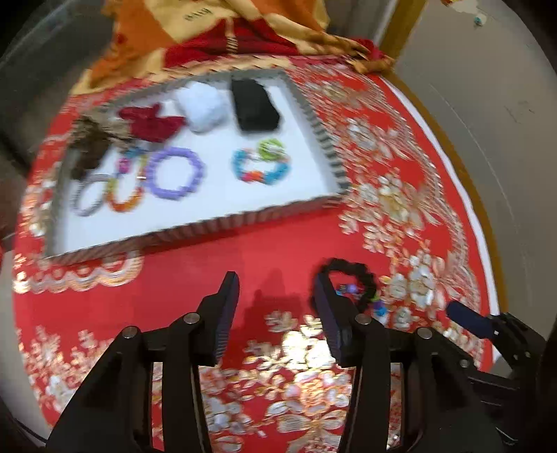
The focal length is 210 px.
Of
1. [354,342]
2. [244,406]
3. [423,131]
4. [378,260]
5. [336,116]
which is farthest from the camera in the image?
[423,131]

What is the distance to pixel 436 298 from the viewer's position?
200 mm

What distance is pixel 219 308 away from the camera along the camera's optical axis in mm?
84

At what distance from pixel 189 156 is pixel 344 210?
18.0cm

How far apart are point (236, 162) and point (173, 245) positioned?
10.6 cm

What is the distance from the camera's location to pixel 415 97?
1.211ft

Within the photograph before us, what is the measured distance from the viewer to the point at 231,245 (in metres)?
0.19

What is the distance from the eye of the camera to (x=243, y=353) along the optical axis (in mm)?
162

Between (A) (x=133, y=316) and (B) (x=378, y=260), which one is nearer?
(A) (x=133, y=316)

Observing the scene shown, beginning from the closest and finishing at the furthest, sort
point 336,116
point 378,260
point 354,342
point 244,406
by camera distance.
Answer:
point 354,342, point 244,406, point 378,260, point 336,116

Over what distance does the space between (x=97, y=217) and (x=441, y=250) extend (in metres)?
0.43

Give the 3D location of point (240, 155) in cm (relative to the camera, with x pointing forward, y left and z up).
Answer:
(21.6, 3.7, 7.6)

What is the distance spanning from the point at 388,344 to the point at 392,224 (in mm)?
198

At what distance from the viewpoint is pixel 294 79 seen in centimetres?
30.9

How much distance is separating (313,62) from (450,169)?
0.34 metres

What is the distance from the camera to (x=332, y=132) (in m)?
0.27

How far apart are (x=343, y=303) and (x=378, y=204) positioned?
18.3cm

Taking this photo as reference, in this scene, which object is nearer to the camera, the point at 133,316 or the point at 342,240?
the point at 133,316

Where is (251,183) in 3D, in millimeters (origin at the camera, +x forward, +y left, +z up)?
(218, 25, 46)

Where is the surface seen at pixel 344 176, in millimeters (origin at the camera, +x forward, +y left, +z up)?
(197, -66, 50)

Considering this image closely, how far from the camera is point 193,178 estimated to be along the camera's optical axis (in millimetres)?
207

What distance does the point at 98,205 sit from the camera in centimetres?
18.3

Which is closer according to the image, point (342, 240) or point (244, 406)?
point (244, 406)
